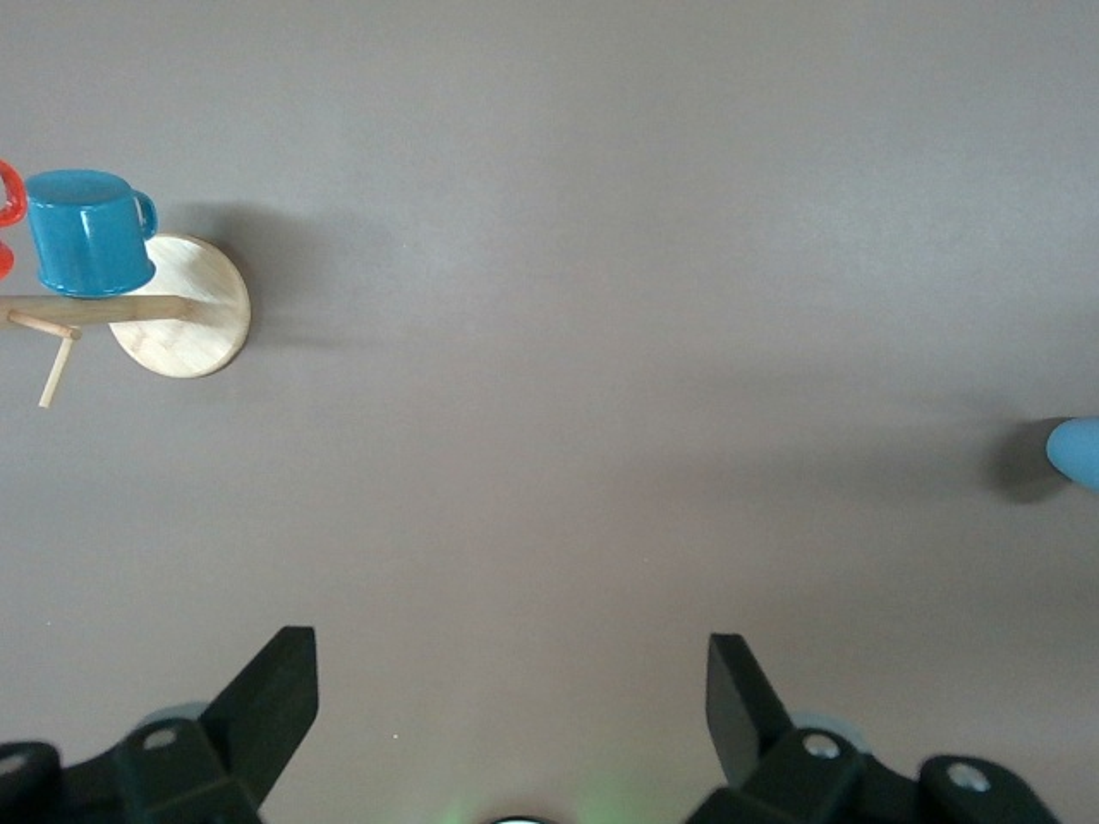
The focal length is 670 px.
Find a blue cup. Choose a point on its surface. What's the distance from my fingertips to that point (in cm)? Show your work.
Where the fingertips would meet: at (513, 670), depth ≈ 16.4 cm
Blue cup: at (93, 224), depth ≈ 45.0 cm
Ahead = object depth - fingertip depth = 45.0 - 16.4 = 28.6 cm
Right of the fingertips ≈ -30.5 cm
Down from the fingertips ≈ -19.6 cm
Straight-line distance = √(ahead² + right² + down²) = √(28.6² + (-30.5)² + (-19.6)²) = 46.2 cm
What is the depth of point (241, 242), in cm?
60.6
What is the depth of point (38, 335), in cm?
62.4
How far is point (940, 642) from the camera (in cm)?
67.3
